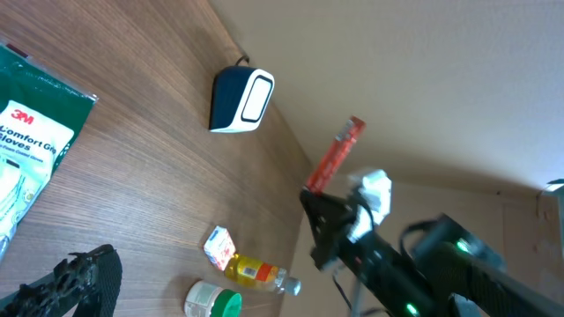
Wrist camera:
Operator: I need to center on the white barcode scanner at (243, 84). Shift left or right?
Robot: left
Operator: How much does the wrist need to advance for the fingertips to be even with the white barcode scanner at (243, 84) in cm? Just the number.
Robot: 39.8
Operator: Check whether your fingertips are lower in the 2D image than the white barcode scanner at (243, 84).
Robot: yes
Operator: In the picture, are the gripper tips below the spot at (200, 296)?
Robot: no
